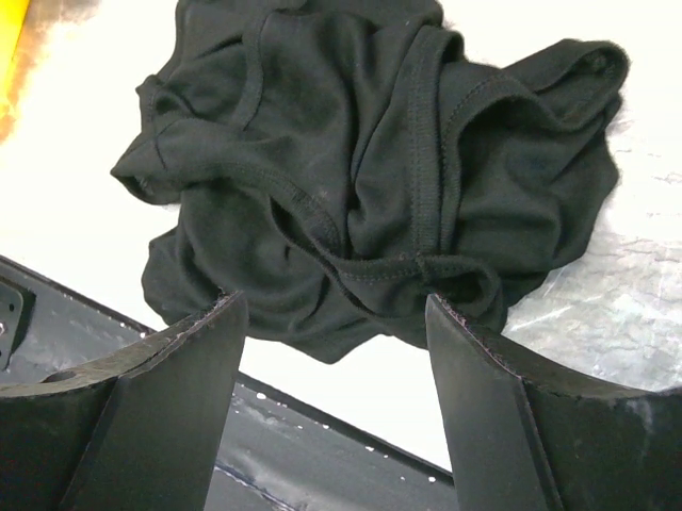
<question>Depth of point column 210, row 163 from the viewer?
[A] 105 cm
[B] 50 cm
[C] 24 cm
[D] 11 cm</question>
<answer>[C] 24 cm</answer>
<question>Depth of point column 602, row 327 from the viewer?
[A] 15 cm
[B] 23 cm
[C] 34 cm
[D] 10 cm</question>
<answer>[B] 23 cm</answer>
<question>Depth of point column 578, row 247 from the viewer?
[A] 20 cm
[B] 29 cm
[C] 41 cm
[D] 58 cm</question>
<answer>[A] 20 cm</answer>
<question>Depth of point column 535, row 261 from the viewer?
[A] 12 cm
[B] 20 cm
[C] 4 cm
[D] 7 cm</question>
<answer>[B] 20 cm</answer>
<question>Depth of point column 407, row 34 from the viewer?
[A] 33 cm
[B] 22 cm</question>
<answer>[B] 22 cm</answer>
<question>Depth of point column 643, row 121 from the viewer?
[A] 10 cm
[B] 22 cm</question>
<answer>[B] 22 cm</answer>
